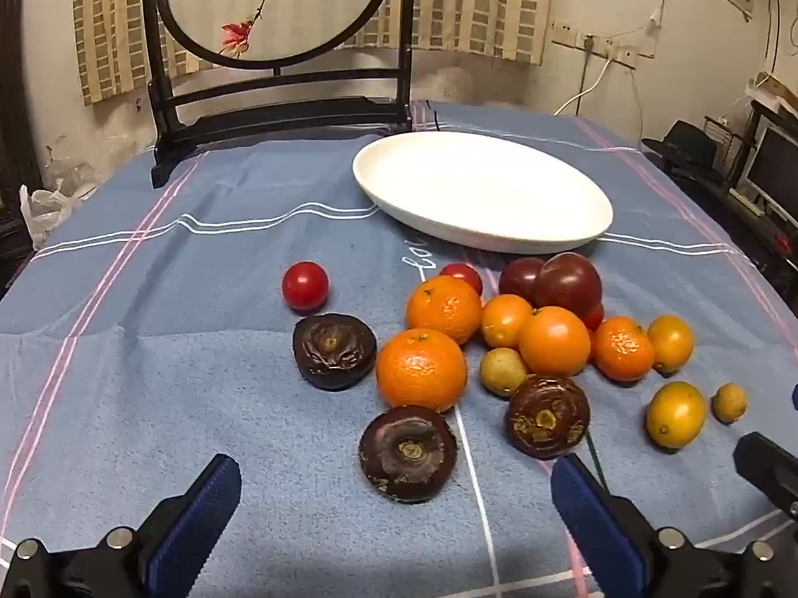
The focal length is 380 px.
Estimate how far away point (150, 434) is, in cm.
17.5
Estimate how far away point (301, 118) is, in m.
0.436
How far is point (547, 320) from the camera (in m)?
0.178
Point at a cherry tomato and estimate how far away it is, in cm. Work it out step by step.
Position in the image: (306, 282)
Opposite edges: (282, 286), (328, 286)
Size in the image = 328 - 282 = 46 px
Actual size ≈ 3.0 cm
Distance = focal length × actual size / size in the image = 380 × 3.0 / 46 = 24.8 cm
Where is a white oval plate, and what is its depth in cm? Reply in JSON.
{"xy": [470, 189], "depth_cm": 36.3}
